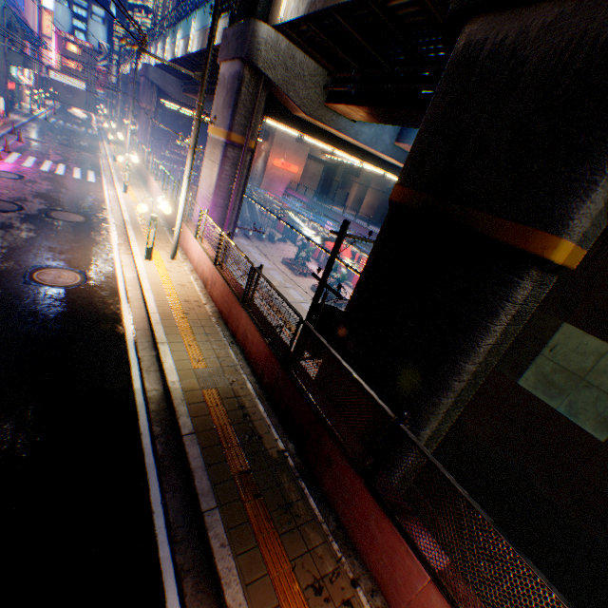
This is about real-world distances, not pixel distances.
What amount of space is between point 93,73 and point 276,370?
91.2 metres

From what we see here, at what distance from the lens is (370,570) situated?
437cm

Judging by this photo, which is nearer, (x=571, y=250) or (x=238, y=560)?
(x=238, y=560)

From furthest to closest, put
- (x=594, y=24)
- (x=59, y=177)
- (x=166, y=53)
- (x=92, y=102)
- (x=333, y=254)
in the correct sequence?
(x=92, y=102) > (x=166, y=53) > (x=59, y=177) > (x=333, y=254) > (x=594, y=24)

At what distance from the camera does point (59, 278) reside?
8648mm

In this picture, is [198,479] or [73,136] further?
[73,136]

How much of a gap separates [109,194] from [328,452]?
19295 millimetres

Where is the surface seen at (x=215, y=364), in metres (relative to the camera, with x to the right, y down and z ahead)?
(-2.14, 1.45, 7.32)

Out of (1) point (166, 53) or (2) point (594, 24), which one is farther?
(1) point (166, 53)

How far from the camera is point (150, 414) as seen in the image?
5.76 metres

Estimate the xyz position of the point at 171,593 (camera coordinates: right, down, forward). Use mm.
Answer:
(-1611, 3516, 3695)

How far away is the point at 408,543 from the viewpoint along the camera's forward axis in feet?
12.6

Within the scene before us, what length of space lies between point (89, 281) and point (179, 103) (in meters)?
40.2

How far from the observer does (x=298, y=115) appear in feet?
50.3

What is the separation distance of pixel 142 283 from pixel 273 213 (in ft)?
59.7

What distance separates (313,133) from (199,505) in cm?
1768

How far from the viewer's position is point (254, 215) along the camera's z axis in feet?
159

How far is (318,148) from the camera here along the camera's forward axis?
139ft

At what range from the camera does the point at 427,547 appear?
3.67m

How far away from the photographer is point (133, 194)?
732 inches

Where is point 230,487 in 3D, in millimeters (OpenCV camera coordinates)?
(-1172, 2927, 4840)

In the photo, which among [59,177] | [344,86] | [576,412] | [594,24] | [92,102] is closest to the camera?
[594,24]

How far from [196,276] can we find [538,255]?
1003cm
